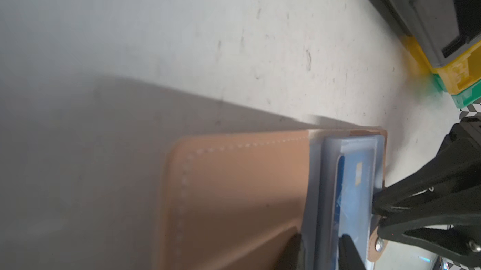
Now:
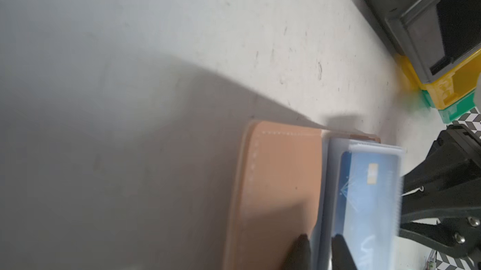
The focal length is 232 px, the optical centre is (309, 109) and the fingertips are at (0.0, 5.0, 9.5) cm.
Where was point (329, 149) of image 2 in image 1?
[323, 150]
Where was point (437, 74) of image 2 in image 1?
[450, 57]
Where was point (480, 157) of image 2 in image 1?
out of view
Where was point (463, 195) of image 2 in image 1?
[479, 200]
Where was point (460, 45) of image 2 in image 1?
[477, 22]
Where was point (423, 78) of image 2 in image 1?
[434, 62]
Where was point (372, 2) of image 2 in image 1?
out of view
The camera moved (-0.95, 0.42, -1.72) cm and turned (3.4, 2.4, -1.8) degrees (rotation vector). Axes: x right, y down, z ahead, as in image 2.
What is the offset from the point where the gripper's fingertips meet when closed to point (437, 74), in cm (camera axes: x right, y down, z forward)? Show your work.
Same point in image 1: (450, 57)
Lens distortion: small
Without the rotation = (450, 57) rotated by (-3.4, -2.4, 1.8) degrees = (437, 76)
Shift in y = 76 − 74 = 2 px, too small to triangulate
Depth ≈ 21.4 cm
Right of the camera ≈ 11.7 cm
Down from the camera ≈ -3.0 cm
From the fingertips = (right, down, depth) − fingertips = (11.7, -3.0, 21.4) − (0.0, 5.0, 9.5) = (11.7, -8.0, 11.9) cm
Between the fingers? no
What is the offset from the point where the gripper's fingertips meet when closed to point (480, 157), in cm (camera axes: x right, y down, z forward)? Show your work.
Same point in image 1: out of view, so can't triangulate
Depth ≈ 17.5 cm
Right of the camera ≈ 12.8 cm
Down from the camera ≈ 3.3 cm
From the fingertips = (right, down, depth) − fingertips = (12.8, 3.3, 17.5) − (0.0, 5.0, 9.5) = (12.8, -1.7, 8.0) cm
Between the fingers? no
